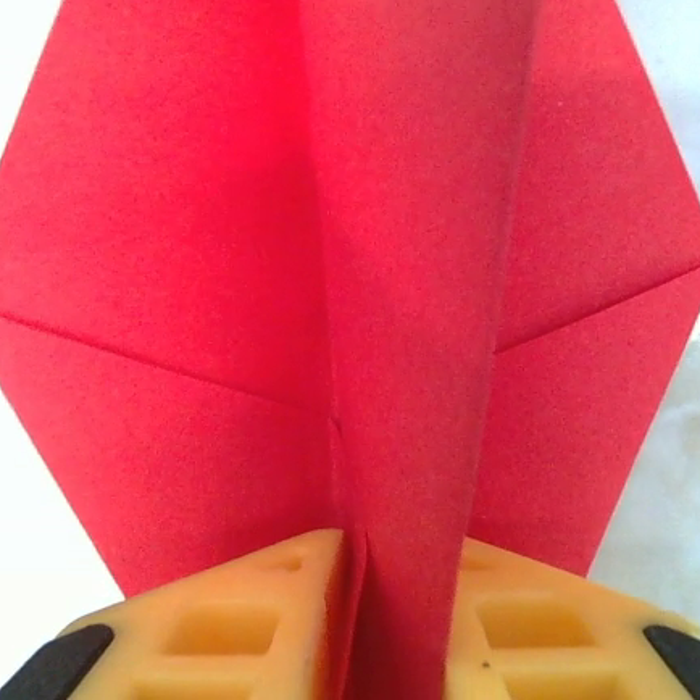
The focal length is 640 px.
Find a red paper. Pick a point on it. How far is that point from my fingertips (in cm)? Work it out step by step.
Where the fingertips would meet: at (380, 559), depth ~ 9.3 cm
Red paper: at (323, 239), depth ~ 9.3 cm
Forward = object depth - fingertip depth = 9.3 - 9.3 = 0.0 cm
Right of the fingertips ~ -0.8 cm
Down from the fingertips ~ -4.7 cm
Distance = sqrt(forward**2 + right**2 + down**2) = sqrt(0.0**2 + (-0.8)**2 + (-4.7)**2) = 4.8 cm
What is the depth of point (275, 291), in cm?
9.4
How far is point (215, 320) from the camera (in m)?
0.093
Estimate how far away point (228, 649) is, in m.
0.070
